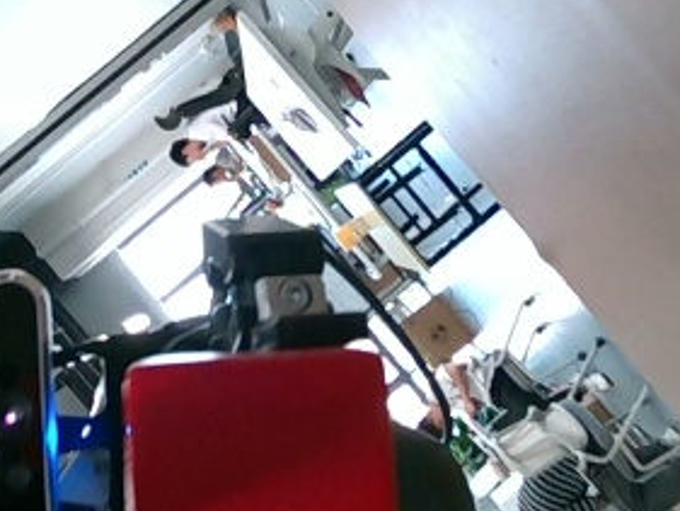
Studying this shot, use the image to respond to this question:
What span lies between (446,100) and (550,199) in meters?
0.212

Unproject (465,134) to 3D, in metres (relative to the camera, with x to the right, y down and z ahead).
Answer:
(0.186, -0.181, 1.398)

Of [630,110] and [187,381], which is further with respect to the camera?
[630,110]

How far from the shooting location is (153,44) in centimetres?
146.5

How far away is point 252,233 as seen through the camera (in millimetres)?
317

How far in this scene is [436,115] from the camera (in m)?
1.470

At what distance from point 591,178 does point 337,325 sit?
0.832 m

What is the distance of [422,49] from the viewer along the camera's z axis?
1.274 m

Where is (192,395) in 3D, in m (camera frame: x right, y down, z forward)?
(-0.032, 0.031, 0.205)

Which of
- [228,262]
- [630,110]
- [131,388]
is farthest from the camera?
[630,110]

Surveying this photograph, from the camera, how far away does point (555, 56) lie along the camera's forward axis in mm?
898

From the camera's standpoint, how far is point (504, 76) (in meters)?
1.064

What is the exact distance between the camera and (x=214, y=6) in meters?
1.470

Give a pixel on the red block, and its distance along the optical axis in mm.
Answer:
(255, 492), 205 mm

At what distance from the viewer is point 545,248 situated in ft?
4.914

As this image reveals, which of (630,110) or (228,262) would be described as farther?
(630,110)

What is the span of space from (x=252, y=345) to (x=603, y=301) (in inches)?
47.72

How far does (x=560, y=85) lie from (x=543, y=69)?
0.024m
